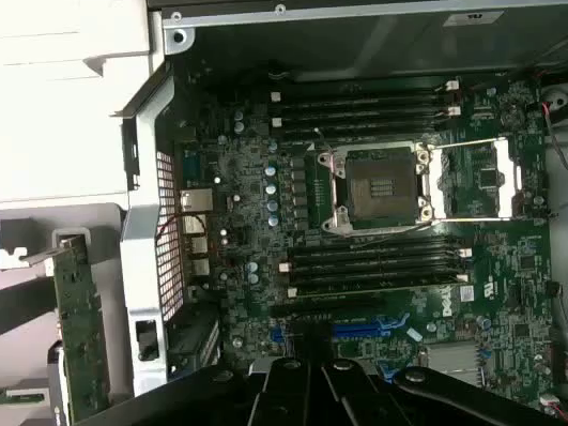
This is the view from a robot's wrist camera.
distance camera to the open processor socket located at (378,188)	13.8 in
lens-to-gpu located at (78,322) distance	12.2 in
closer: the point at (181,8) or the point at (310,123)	the point at (181,8)
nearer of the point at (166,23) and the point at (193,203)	the point at (166,23)
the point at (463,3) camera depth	8.0 in
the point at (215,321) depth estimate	13.1 in
